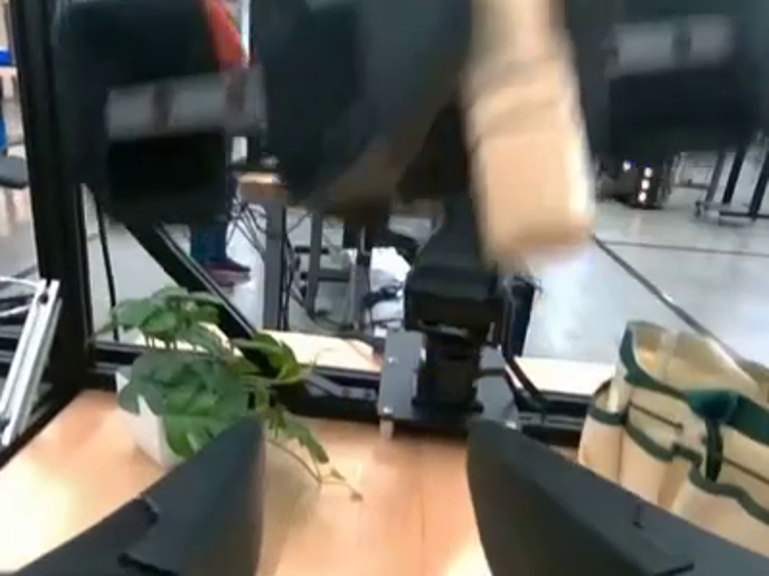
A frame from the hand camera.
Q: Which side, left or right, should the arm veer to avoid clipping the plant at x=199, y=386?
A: right
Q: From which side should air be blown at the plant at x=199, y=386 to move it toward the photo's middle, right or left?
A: left
